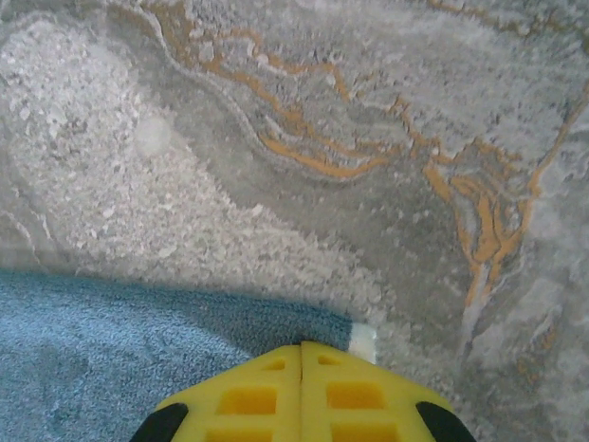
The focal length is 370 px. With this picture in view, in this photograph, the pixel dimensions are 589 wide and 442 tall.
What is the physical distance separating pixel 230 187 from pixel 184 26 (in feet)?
0.165

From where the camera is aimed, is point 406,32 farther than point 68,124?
No

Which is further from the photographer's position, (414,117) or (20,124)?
(20,124)

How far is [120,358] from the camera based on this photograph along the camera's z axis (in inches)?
4.12

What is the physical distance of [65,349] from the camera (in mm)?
108

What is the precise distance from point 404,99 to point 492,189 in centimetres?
3.1

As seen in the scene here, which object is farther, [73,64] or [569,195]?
[73,64]

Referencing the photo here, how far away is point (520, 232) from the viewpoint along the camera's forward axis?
0.087 metres

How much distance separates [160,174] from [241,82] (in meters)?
0.035

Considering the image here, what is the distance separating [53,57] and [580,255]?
0.159 meters

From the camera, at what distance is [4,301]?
11.3 cm

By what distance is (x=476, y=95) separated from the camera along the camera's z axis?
90mm

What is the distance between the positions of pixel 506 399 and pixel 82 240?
12.4 cm

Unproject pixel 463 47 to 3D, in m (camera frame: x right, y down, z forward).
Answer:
(0.042, -0.043, 0.091)

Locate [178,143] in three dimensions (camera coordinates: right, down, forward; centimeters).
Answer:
(-3.3, -2.2, 10.7)

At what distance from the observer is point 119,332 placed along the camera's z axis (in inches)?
4.12

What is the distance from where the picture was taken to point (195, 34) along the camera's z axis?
0.352ft

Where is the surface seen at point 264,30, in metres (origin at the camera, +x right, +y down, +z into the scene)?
(-0.008, -0.053, 0.103)

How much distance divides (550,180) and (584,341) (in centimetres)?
3.8

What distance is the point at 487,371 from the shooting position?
0.087 meters

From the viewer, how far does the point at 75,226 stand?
114mm
